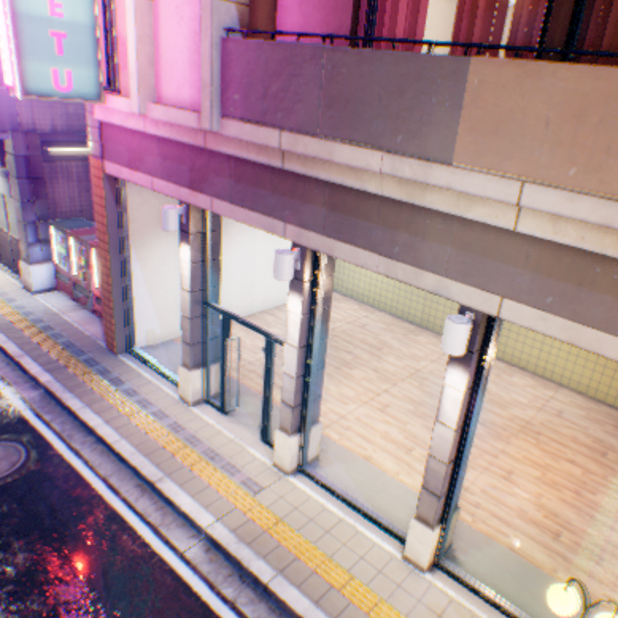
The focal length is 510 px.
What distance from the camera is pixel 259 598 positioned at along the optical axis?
23.7ft

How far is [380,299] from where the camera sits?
53.4 ft

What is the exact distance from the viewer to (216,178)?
856 centimetres

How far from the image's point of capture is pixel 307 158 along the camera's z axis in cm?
691

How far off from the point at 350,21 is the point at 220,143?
2.65 meters

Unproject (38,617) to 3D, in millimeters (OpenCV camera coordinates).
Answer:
(-3375, 3925, 6973)

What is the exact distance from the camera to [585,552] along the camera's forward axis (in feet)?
25.7

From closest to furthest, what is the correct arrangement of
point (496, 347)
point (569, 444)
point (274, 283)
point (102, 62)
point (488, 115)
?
point (488, 115)
point (102, 62)
point (569, 444)
point (496, 347)
point (274, 283)

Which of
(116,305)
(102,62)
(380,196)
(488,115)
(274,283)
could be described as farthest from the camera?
(274,283)

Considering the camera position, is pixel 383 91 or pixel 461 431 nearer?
pixel 383 91

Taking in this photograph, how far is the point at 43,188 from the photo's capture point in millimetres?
14757

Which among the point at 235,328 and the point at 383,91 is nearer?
the point at 383,91

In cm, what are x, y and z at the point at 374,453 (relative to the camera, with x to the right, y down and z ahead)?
(132, 283, 986)

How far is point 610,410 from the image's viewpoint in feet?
38.5

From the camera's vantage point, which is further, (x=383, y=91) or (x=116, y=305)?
(x=116, y=305)

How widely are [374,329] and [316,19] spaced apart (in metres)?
9.03

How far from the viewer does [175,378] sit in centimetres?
1175

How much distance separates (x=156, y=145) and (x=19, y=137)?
653 centimetres

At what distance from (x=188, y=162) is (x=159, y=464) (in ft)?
17.3

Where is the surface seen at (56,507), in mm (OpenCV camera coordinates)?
(-3927, 3148, 8637)

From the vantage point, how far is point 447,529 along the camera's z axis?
7.57 m

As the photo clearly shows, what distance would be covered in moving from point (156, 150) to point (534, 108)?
6986 mm

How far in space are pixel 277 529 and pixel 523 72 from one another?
711 centimetres
